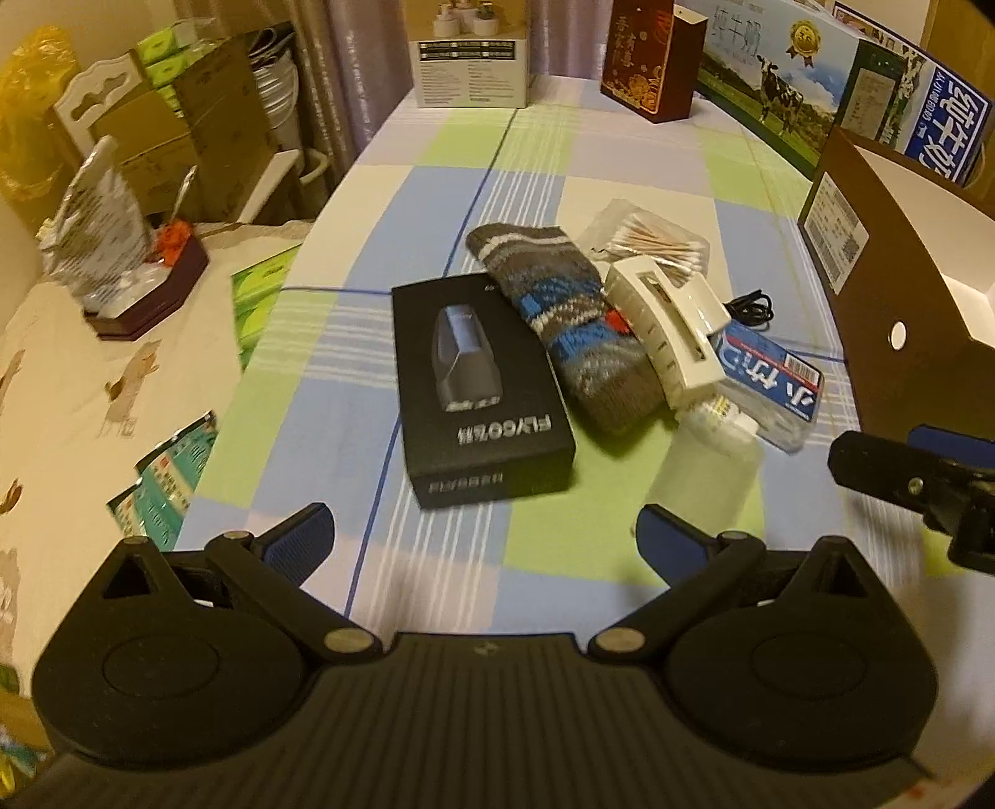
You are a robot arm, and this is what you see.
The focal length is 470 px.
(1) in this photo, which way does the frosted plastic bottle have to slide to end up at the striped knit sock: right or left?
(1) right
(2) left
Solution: (2) left
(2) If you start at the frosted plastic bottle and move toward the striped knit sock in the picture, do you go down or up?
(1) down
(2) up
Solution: (2) up
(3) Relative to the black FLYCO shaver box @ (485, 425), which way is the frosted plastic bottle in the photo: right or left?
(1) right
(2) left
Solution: (1) right
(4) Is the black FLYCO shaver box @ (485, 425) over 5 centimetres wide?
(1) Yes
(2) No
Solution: (1) Yes
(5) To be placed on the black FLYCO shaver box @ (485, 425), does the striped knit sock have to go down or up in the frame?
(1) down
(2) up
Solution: (1) down
